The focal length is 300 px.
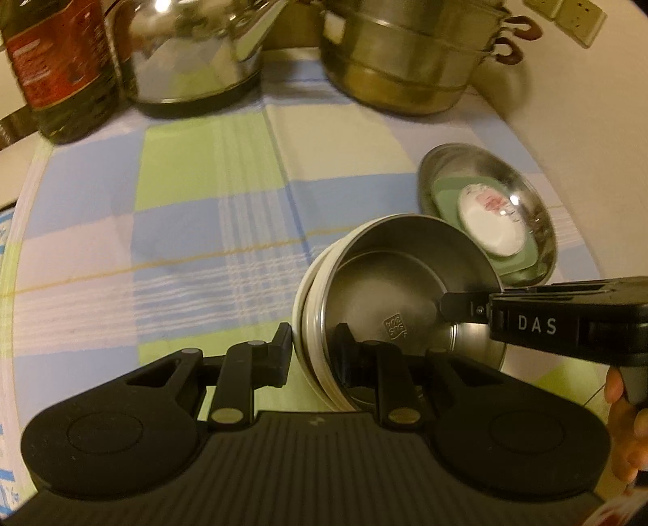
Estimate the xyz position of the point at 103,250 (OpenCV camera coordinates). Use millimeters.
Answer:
(-226, -7, 262)

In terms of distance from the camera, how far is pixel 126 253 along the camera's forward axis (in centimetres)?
26.5

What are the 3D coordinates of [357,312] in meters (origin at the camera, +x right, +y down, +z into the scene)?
(0.024, 0.032, 0.170)

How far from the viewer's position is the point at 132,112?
0.358 metres

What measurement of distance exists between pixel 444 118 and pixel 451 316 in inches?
15.68

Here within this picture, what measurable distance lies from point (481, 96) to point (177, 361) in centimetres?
69.8

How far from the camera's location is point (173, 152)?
33.2 centimetres

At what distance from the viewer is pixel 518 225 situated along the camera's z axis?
0.322m

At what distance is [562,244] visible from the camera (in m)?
0.351

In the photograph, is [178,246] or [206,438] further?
[178,246]

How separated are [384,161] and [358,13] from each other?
0.673 feet

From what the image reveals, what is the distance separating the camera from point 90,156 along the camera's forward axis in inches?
12.30

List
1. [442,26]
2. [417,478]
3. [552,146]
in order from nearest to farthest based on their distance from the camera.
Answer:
[417,478], [442,26], [552,146]

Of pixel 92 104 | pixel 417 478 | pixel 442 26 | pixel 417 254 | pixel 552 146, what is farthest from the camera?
pixel 552 146

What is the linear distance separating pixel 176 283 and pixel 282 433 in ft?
0.792

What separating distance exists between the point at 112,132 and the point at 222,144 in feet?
0.593

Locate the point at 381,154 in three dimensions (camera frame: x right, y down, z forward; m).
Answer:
(0.084, -0.133, 0.370)

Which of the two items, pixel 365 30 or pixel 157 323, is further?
pixel 365 30

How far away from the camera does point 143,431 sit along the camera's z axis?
0.159ft

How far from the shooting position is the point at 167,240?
280mm

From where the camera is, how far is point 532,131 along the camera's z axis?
0.426 metres

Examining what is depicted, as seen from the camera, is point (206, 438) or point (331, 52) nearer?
point (206, 438)

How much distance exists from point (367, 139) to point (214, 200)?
0.215 meters
